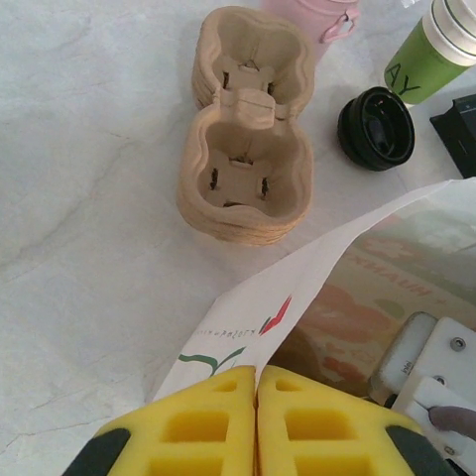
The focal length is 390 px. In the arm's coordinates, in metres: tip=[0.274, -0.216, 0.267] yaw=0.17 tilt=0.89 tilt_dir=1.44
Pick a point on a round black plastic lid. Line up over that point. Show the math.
Round black plastic lid: at (377, 127)
Going straight down, the gripper lands at: (148, 394)
Gap right in the picture ≈ 0.227 m
Gap up in the picture ≈ 0.284 m
Picture right, in the arm's axes = (cos(yaw), sin(yaw)) = (cos(0.17), sin(0.17)) = (0.986, 0.169)
Picture up, in the arm's axes = (-sin(yaw), cos(yaw)) = (-0.169, 0.986)
Move = gap right * picture right + gap up * picture up = 0.227 * (0.986, 0.169) + 0.284 * (-0.169, 0.986) = (0.176, 0.318) m
Target = tip + move = (0.274, -0.216) + (0.176, 0.318) = (0.450, 0.102) m
Length of the move = sqrt(0.176^2 + 0.318^2) = 0.363 m
Lined up before the move (within 0.02 m)? 0.363 >= 0.02, so no
